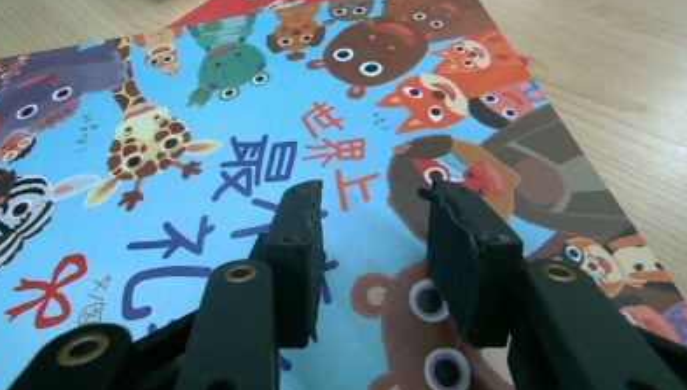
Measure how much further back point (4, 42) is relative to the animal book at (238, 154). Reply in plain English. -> 3.9 inches farther.
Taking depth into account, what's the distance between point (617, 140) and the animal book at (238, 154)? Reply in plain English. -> About 5.9 inches apart.
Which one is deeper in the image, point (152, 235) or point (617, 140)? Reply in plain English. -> Point (617, 140), by depth.
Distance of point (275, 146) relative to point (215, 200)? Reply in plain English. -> roughly 1.1 inches
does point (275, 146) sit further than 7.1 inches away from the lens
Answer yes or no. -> no
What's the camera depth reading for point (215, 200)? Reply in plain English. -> Looks like 5.1 inches.
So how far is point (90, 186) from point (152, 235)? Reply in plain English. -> Estimated: 1.5 inches.
